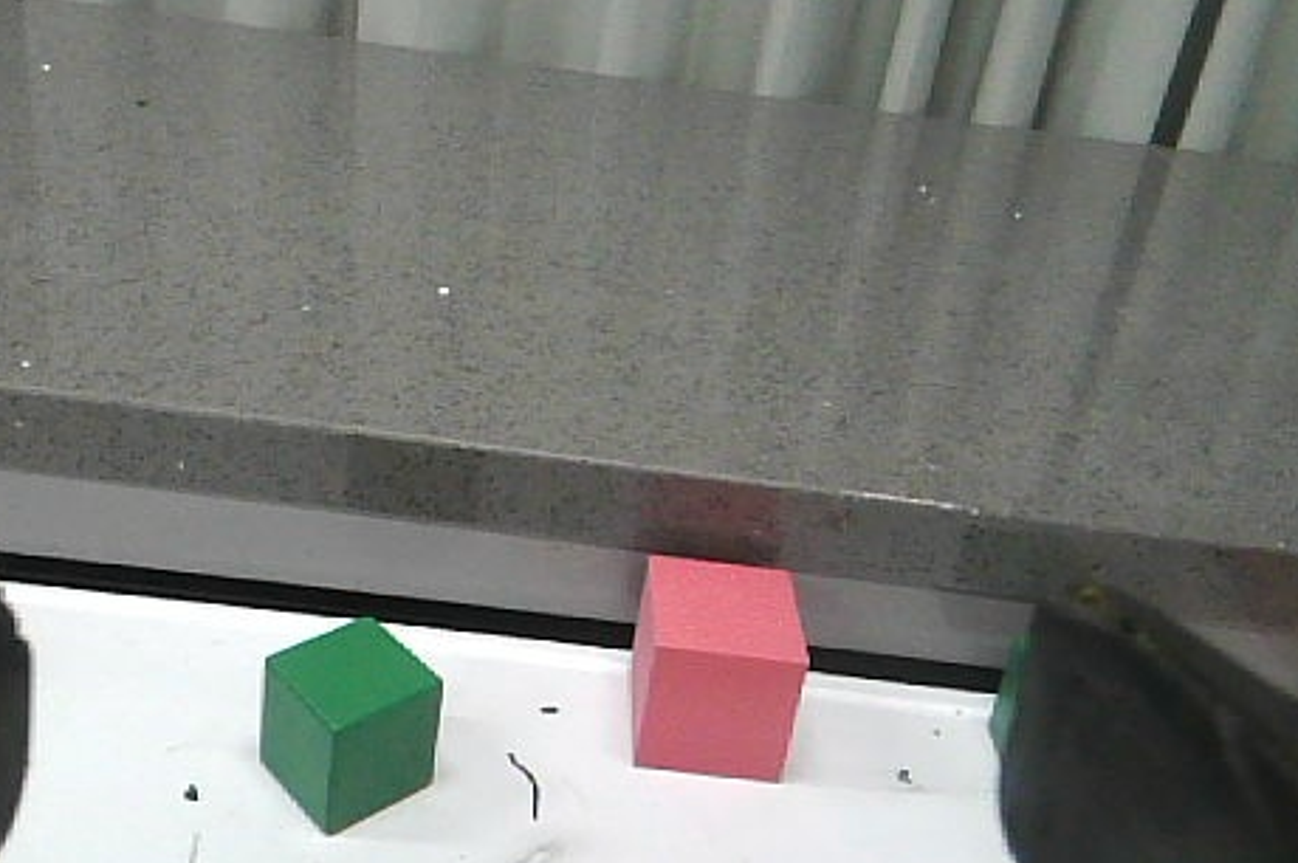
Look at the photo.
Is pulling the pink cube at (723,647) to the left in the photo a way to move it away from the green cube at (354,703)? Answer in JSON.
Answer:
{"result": "no"}
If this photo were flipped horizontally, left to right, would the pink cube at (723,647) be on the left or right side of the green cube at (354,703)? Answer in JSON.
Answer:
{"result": "left"}
